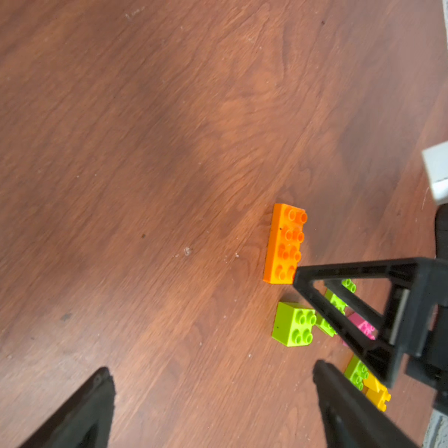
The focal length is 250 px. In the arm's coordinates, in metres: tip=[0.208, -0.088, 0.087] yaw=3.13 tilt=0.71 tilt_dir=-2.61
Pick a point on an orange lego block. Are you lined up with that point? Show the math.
Orange lego block: at (283, 257)
Where the gripper would land if it went straight down: (142, 301)
Gap right in the image ≈ 0.118 m
Gap up in the image ≈ 0.013 m
Image right, in the arm's axes = (cos(yaw), sin(yaw)) = (cos(3.13), sin(3.13)) = (-1.000, 0.012)
Image up, in the arm's axes = (-sin(yaw), cos(yaw)) = (-0.012, -1.000)
Move = gap right × image right + gap up × image up = 0.118 × (-1.000, 0.012) + 0.013 × (-0.012, -1.000) = (-0.118, -0.012) m
Target = tip + move = (0.208, -0.088) + (-0.118, -0.012) = (0.090, -0.100) m
Length of the move = √((-0.118)² + (-0.012)²) = 0.119 m
Lined up (within 0.02 m)? 0.119 ≥ 0.02, so no
